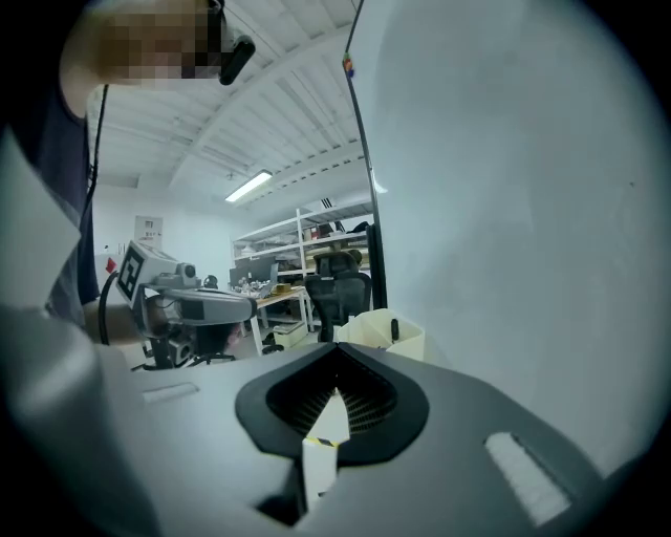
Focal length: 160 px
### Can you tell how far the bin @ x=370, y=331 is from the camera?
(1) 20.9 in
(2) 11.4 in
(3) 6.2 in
2

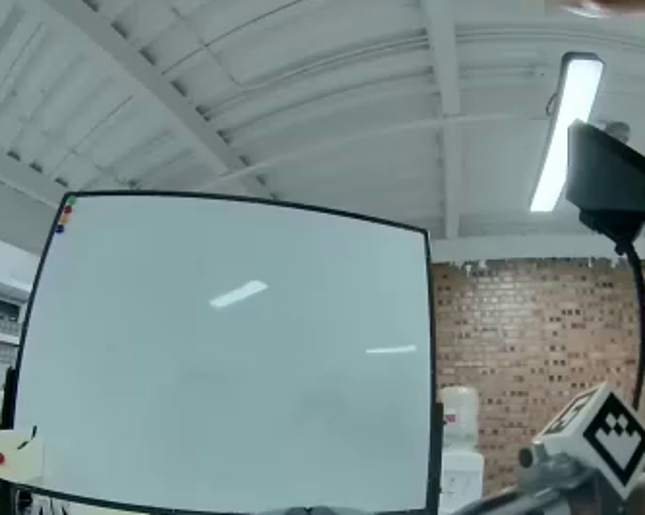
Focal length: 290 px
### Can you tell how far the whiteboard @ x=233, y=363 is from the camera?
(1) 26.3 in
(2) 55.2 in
1

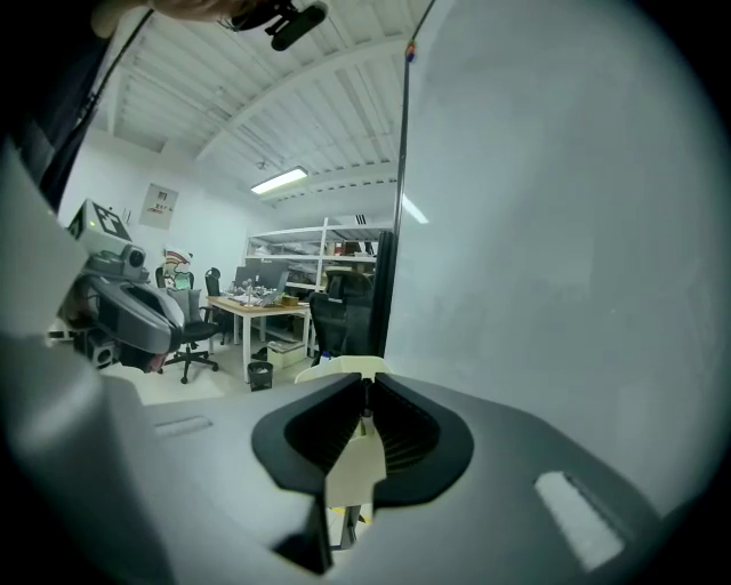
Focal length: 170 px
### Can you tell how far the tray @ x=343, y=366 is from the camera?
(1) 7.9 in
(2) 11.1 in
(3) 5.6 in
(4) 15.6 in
1

